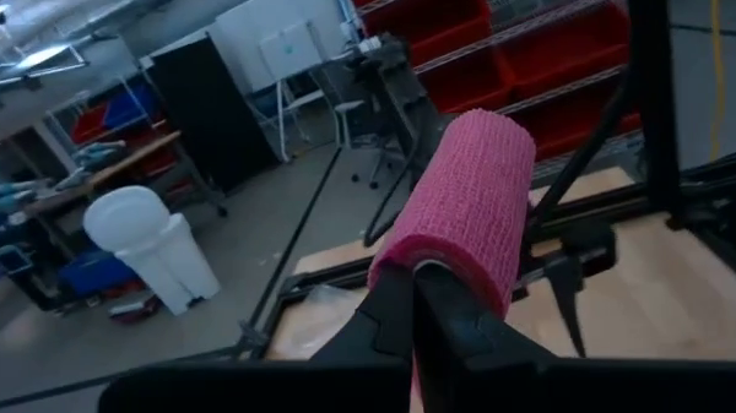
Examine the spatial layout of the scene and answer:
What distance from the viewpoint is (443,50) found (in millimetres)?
1766

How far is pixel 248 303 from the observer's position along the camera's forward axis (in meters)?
2.519

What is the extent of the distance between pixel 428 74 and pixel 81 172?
289.4 cm

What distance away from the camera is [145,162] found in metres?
3.811

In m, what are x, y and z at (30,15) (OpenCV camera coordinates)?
(-3.587, -2.032, 4.281)

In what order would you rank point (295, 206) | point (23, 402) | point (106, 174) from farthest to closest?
point (295, 206), point (106, 174), point (23, 402)

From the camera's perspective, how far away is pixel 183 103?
14.266 feet

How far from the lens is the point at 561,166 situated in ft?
6.069

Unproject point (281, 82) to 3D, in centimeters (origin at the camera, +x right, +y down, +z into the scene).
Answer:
(-104.8, -150.6, 485.9)

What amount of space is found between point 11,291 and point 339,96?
13.891 ft

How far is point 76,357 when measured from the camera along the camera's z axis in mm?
2786

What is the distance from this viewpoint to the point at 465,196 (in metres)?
0.112

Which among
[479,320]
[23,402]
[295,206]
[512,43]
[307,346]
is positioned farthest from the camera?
[295,206]

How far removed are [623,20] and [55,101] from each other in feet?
19.804

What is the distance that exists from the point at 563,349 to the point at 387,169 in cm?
298.6

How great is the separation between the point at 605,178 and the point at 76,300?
409.6cm

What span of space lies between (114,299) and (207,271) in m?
1.054

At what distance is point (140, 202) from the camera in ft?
7.749

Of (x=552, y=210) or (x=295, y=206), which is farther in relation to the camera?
(x=295, y=206)

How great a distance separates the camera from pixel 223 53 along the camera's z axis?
4700 mm

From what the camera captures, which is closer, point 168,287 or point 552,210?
point 552,210

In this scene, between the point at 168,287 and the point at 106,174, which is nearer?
the point at 168,287

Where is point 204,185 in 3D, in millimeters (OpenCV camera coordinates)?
(-1721, -219, 4213)
